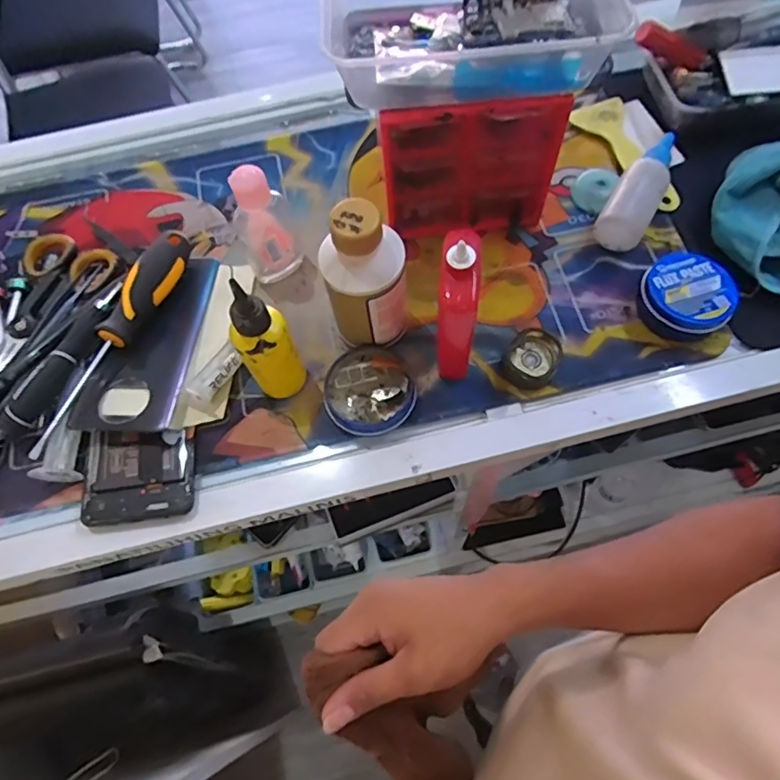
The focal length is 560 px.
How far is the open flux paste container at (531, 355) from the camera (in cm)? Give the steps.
Edges: (545, 330), (516, 387)
Physical size: about 4.7 cm
Apparent size = sqrt((545 - 516)^2 + (387 - 330)^2) = 64 px
Distance from the camera = focal length * physical size / apparent size = 560 * 4.7 / 64 = 41.1 cm
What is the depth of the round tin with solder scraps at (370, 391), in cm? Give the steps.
Edges: (323, 391), (416, 391)
Physical size: about 6.7 cm
Apparent size = 416 - 323 = 93 px
Distance from the camera = focal length * physical size / apparent size = 560 * 6.7 / 93 = 40.3 cm
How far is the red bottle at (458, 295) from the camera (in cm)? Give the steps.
Edges: (464, 228), (450, 380)
Physical size: about 9.9 cm
Apparent size = sqrt((464 - 450)^2 + (380 - 228)^2) = 153 px
Distance from the camera = focal length * physical size / apparent size = 560 * 9.9 / 153 = 36.2 cm
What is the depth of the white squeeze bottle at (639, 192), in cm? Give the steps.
Edges: (672, 132), (607, 250)
Physical size: about 10.8 cm
Apparent size = sqrt((672 - 607)^2 + (250 - 132)^2) = 135 px
Distance from the camera = focal length * physical size / apparent size = 560 * 10.8 / 135 = 44.8 cm
